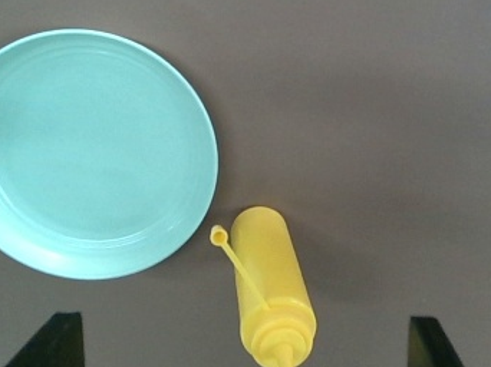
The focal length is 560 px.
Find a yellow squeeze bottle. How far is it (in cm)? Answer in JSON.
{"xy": [272, 290], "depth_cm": 34.9}
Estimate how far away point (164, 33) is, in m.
0.421
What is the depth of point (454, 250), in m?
0.498
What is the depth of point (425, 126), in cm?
46.3
